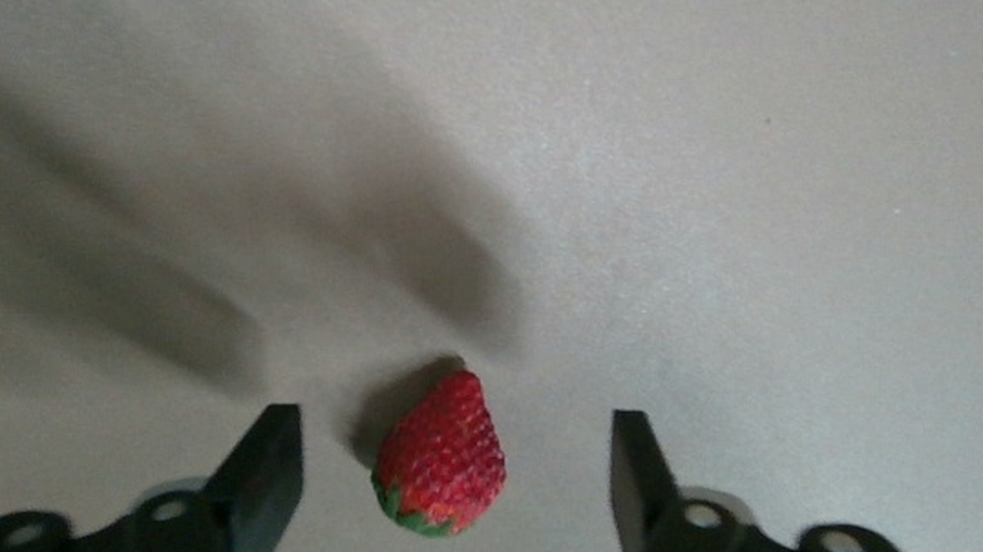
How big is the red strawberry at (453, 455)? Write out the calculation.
Physical span ≈ 3.2 cm
Endpoints: (390, 514), (491, 421)
Span in the image = √((491 − 390)² + (514 − 421)²) = 137 px
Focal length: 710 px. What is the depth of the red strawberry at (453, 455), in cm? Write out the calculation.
Distance from the camera = focal length × physical span ÷ span in the image = 710 × 3.2 ÷ 137 = 16.6 cm
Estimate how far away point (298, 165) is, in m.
0.16
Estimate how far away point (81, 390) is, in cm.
16.0
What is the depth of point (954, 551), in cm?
25.3
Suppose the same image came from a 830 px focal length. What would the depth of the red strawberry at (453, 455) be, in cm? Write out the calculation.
Distance from the camera = focal length × physical span ÷ span in the image = 830 × 3.2 ÷ 137 = 19.4 cm
